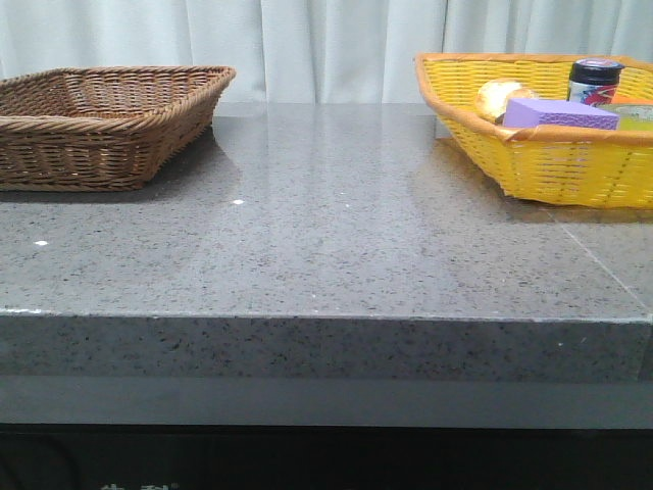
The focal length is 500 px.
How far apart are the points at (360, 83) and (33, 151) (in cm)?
56.8
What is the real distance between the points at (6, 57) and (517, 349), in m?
0.92
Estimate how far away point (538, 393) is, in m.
0.29
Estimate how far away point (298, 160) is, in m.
0.87
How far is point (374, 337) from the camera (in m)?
0.25
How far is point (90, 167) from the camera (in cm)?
39.2
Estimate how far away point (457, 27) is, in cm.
78.4
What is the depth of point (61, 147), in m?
0.37
